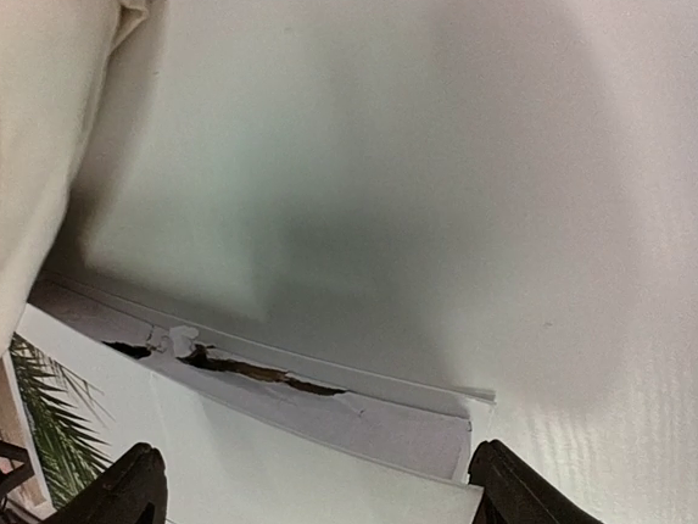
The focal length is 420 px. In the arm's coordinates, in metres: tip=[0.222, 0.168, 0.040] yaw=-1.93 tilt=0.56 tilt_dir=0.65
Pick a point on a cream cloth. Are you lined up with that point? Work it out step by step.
Cream cloth: at (31, 29)
Where the gripper would land: (351, 440)
Error right in the picture ≈ -0.111 m
Error up in the picture ≈ 0.127 m
Picture right, in the arm's axes = (cos(yaw), sin(yaw)) = (cos(-1.93), sin(-1.93)) = (-0.352, -0.936)
Picture up, in the arm's axes = (-sin(yaw), cos(yaw)) = (0.936, -0.352)
Move = error right × picture right + error up × picture up = -0.111 × (-0.352, -0.936) + 0.127 × (0.936, -0.352) = (0.158, 0.059) m
Goal = tip + move = (0.222, 0.168) + (0.158, 0.059) = (0.380, 0.227) m
Distance to move = √(0.158² + 0.059²) = 0.169 m
Lined up (within 0.02 m)? 0.169 ≥ 0.02, so no
